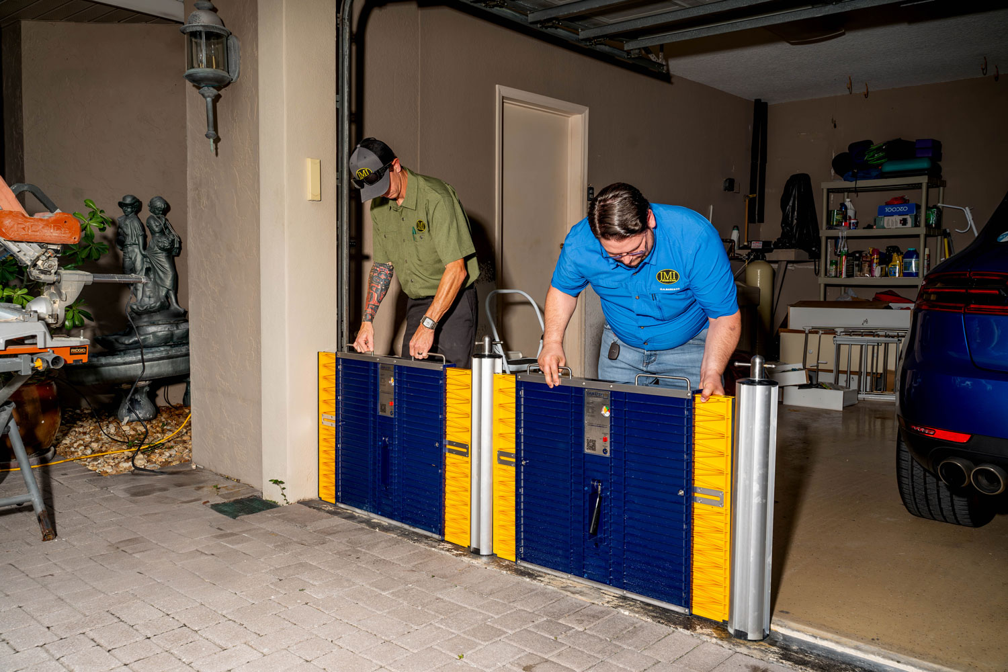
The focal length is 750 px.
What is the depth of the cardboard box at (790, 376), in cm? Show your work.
Opposite edges: (769, 375), (806, 372)
Physical span ≈ 32.0 cm
Apparent span = √((806 − 769)² + (375 − 372)²) = 37 px
Distance = focal length × physical span ÷ apparent span = 750 × 32.0 ÷ 37 = 648.6 cm
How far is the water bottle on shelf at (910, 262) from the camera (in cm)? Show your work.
Opposite edges: (911, 247), (911, 277)
Physical span ≈ 31.0 cm
Apparent span = 277 − 247 = 30 px
Distance = focal length × physical span ÷ apparent span = 750 × 31.0 ÷ 30 = 775.0 cm
